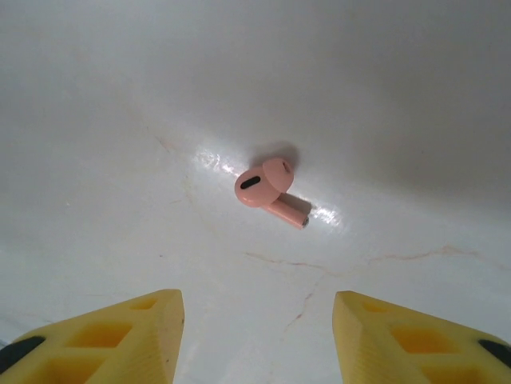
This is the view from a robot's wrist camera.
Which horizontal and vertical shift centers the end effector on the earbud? 0.0 centimeters right, then 2.2 centimeters up
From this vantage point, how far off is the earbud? 11.4 centimeters
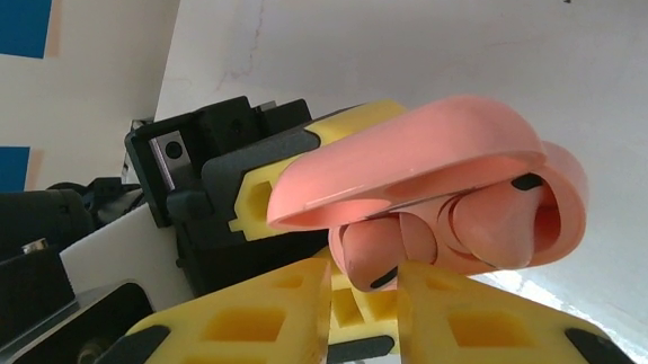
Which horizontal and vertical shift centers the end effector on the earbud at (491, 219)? 2.4 centimeters right, then 1.9 centimeters up
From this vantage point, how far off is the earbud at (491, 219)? 8.2 centimeters
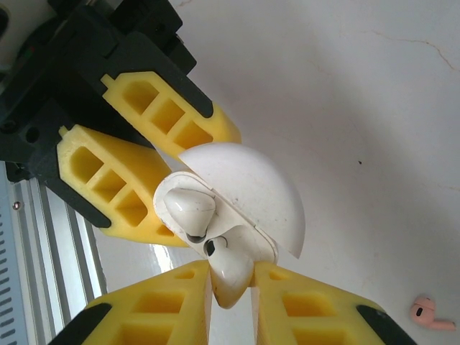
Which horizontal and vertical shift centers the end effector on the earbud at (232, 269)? 0.0 centimeters left, then 1.2 centimeters up
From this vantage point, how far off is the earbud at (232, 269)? 8.0 centimeters
